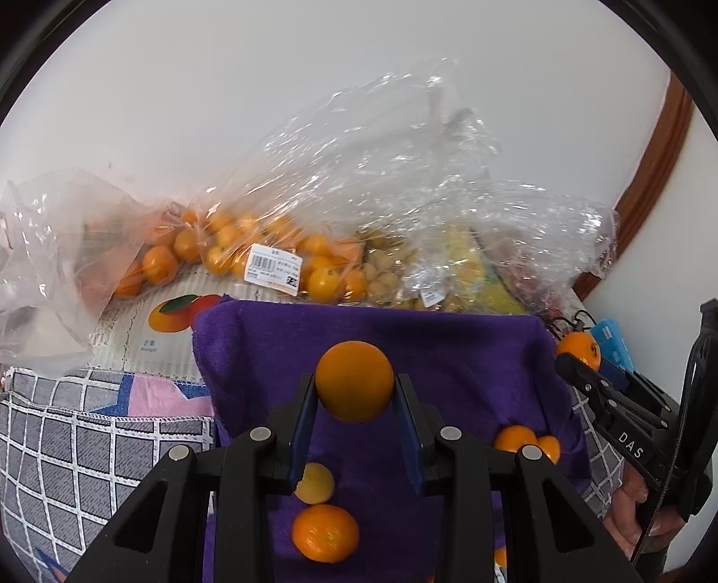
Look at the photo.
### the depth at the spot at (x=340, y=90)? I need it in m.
0.158 metres, roughly.

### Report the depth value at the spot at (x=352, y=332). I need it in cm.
Depth: 22.5 centimetres.

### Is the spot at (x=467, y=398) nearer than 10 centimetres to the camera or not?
Nope.

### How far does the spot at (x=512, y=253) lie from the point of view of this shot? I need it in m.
0.266 metres or so.

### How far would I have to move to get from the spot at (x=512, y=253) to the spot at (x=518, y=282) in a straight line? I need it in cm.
Around 3.9 centimetres.

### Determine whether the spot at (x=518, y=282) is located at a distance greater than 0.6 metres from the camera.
Nope.

